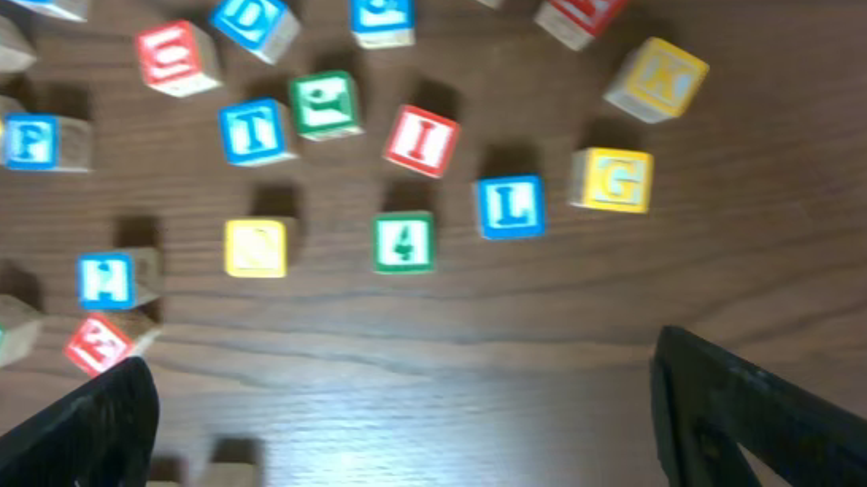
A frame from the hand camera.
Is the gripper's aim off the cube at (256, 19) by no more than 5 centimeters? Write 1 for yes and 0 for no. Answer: 0
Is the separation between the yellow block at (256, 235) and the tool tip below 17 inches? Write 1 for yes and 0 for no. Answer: 1
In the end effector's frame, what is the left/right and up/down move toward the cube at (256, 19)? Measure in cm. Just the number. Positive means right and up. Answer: [-7.0, 4.5]
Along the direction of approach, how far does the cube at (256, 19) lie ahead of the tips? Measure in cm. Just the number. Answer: 21.4
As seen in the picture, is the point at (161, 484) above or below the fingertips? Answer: below
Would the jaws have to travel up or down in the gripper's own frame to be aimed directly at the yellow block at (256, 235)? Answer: down
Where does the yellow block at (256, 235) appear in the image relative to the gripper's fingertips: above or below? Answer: above
